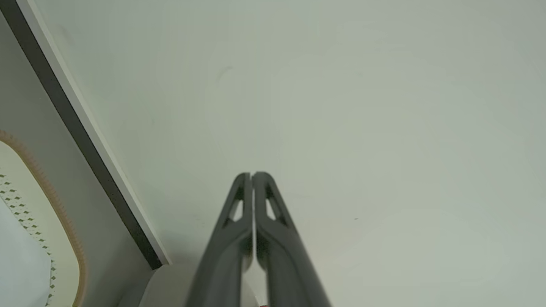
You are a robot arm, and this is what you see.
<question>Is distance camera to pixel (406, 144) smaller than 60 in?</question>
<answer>Yes</answer>
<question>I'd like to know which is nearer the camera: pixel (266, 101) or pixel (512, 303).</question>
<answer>Pixel (266, 101)</answer>
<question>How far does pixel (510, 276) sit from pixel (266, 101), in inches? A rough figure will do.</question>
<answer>33 in</answer>
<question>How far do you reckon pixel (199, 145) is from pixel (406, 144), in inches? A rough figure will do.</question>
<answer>17 in</answer>
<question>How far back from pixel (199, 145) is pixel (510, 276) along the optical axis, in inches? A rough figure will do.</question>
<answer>8 in</answer>
